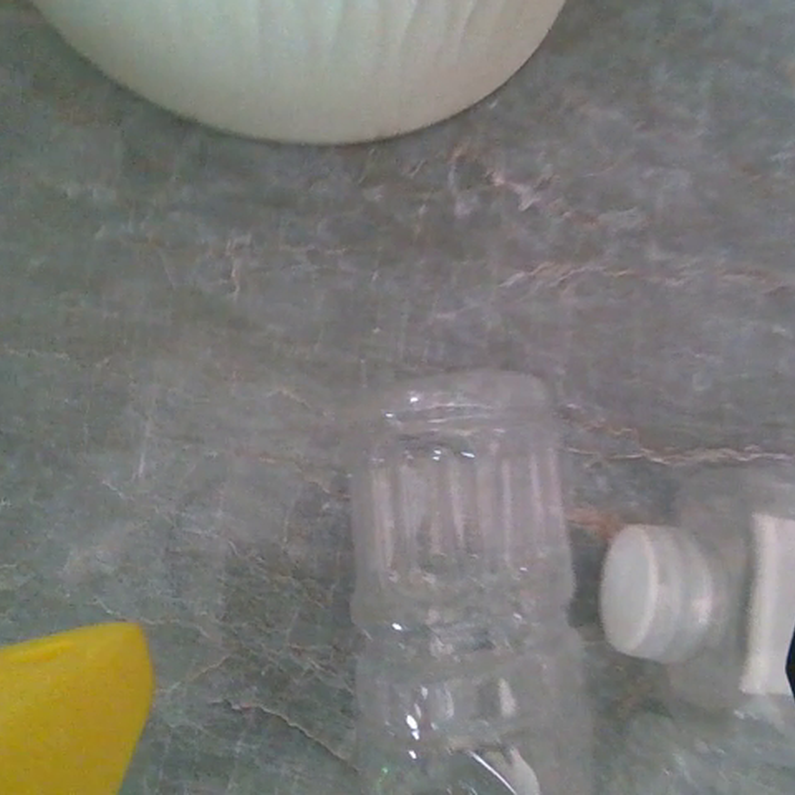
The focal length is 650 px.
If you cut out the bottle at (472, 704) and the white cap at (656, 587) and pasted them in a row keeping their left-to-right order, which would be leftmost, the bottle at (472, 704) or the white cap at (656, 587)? the bottle
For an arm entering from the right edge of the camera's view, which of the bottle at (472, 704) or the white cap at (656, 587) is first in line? the white cap
